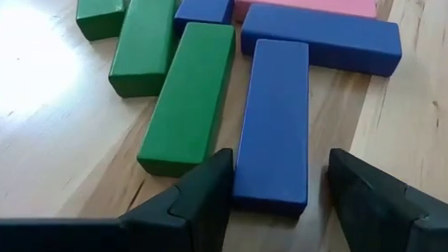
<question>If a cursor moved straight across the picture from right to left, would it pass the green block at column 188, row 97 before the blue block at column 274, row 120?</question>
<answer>No.</answer>
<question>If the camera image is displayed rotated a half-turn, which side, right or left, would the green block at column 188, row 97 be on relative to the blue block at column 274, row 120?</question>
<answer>Right.</answer>
